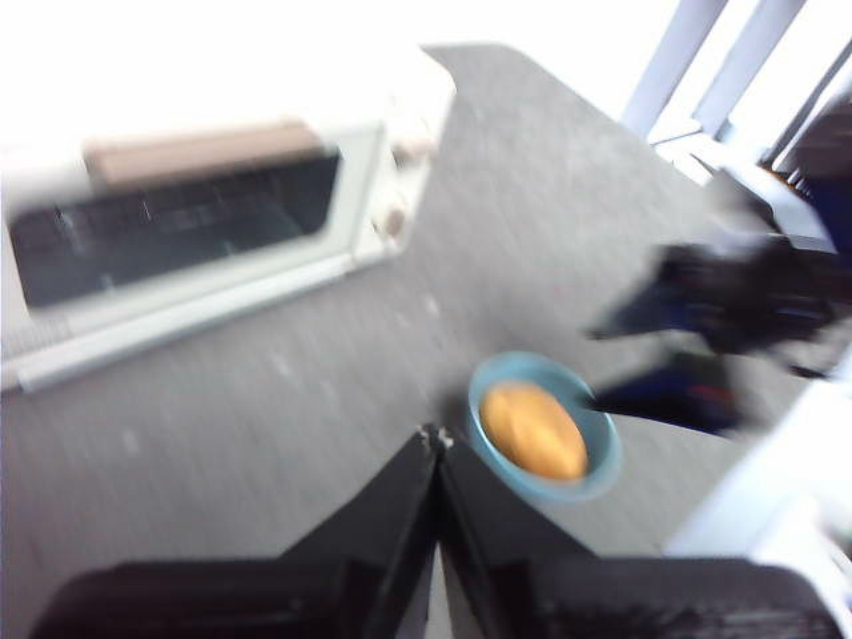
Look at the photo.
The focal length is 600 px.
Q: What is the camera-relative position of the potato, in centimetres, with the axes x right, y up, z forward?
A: (7.1, -8.1, 46.5)
